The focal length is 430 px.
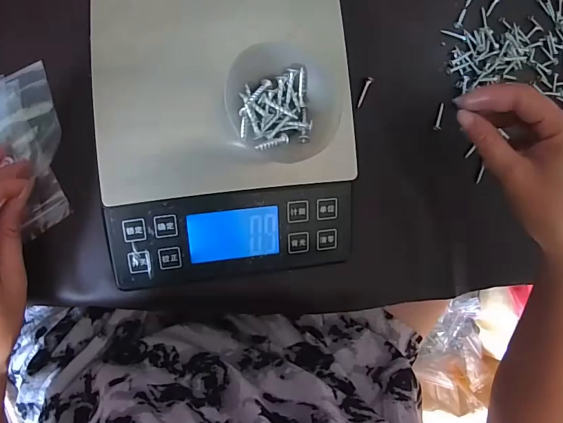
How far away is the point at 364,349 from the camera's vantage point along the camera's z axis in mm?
373

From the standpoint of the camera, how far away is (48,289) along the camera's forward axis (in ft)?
0.866

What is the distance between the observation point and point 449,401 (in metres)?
0.528

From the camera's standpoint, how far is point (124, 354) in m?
0.334

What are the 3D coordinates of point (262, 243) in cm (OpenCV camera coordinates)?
(-1.2, 2.1, 28.1)

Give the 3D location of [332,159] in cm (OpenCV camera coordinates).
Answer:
(3.2, -3.3, 26.7)

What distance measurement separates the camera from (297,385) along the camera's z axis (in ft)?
1.031

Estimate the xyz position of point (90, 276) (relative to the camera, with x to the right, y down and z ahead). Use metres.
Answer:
(-0.131, 0.042, 0.268)

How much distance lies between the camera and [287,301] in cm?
30.4

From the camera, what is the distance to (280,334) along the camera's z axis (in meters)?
0.378

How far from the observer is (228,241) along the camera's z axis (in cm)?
27.4

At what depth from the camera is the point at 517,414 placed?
0.271 metres
